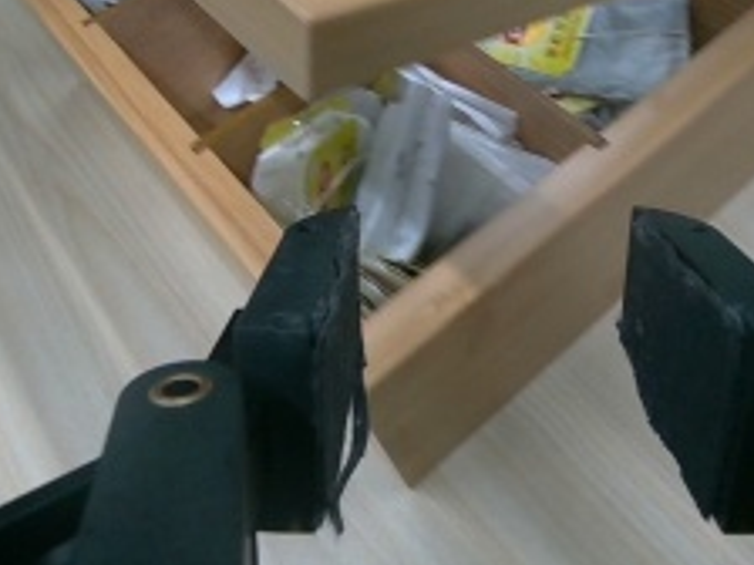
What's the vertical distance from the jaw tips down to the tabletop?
11 cm.
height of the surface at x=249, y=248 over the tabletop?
7 cm.
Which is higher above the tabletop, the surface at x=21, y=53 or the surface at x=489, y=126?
The surface at x=489, y=126.
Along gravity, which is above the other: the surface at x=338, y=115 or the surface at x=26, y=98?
The surface at x=338, y=115.
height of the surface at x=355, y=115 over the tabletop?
6 cm.
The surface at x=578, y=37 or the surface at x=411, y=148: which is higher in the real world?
The surface at x=411, y=148.
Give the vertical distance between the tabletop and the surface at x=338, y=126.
7 cm.
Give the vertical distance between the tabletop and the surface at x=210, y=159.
7 cm.
